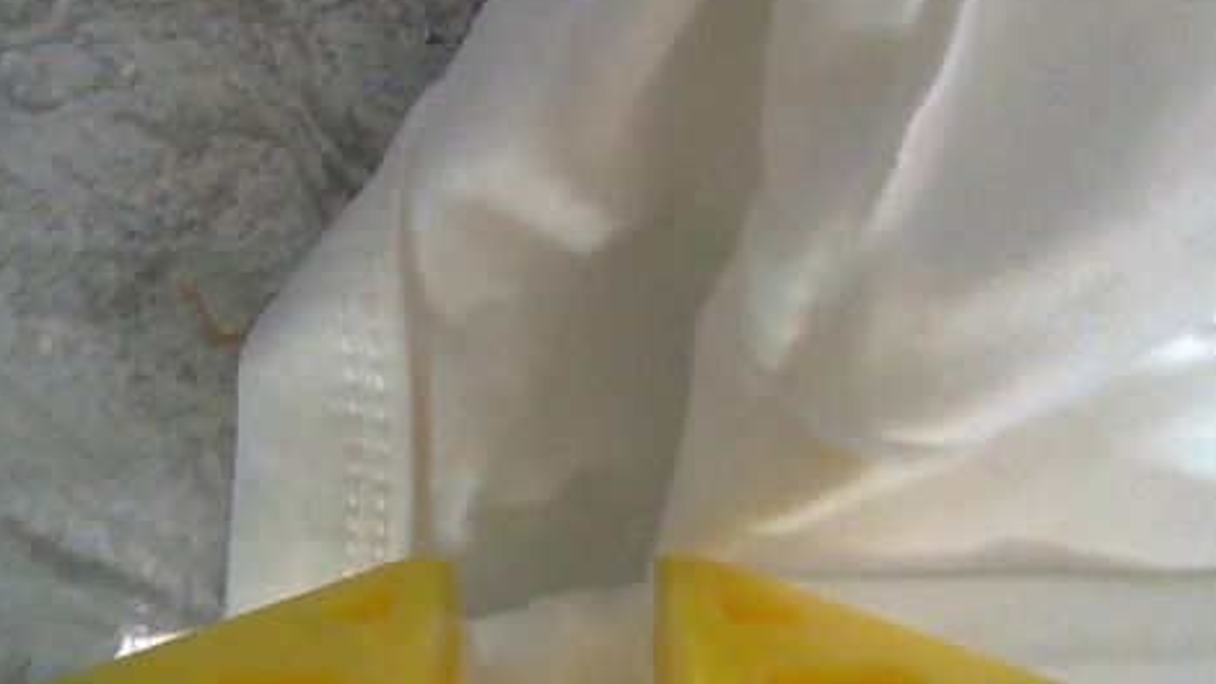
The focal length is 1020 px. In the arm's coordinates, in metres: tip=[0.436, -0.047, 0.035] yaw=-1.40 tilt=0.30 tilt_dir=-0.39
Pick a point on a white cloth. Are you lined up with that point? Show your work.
White cloth: pixel (859, 224)
Where the gripper would land: (548, 589)
Gap right in the image ~ 0.020 m
Gap up in the image ~ 0.038 m
Image right, in the arm's axes = (cos(yaw), sin(yaw)) = (cos(-1.40), sin(-1.40)) = (0.170, -0.985)
Image up, in the arm's axes = (-sin(yaw), cos(yaw)) = (0.985, 0.170)
Move = gap right * image right + gap up * image up = 0.020 * (0.170, -0.985) + 0.038 * (0.985, 0.170) = (0.041, -0.013) m
New position = tip + move = (0.436, -0.047) + (0.041, -0.013) = (0.477, -0.060) m
Length of the move = sqrt(0.041**2 + (-0.013)**2) = 0.043 m
Lined up (within 0.02 m)? 0.043 >= 0.02, so no
